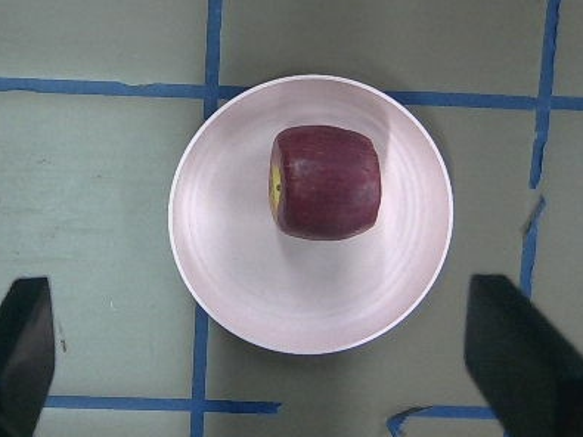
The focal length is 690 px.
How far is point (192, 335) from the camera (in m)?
0.51
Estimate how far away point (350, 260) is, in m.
0.50
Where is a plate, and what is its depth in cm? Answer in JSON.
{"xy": [295, 296], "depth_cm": 50.0}
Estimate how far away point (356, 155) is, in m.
0.42
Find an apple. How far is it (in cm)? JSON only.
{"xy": [325, 189], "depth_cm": 41.4}
